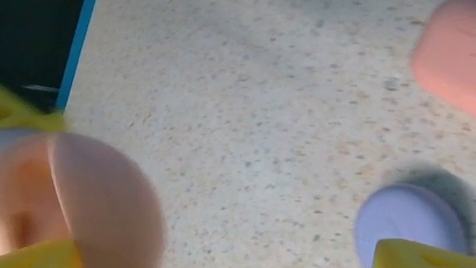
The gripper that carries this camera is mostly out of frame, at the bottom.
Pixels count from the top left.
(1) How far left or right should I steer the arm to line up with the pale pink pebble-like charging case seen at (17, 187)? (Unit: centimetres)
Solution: left by 4.3 centimetres
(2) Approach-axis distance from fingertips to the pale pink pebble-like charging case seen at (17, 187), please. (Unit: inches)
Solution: approx. 0.2 inches
